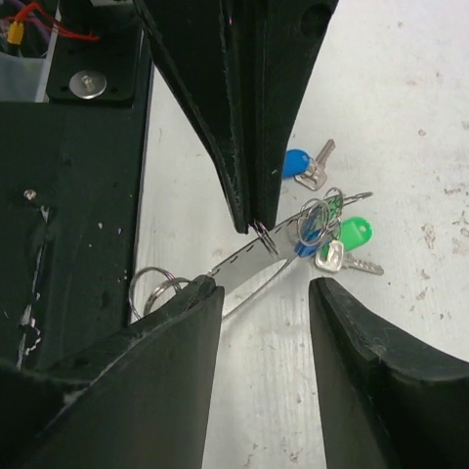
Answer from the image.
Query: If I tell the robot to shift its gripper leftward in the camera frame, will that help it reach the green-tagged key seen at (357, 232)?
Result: no
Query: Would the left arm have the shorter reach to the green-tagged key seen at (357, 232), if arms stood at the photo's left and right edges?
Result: no
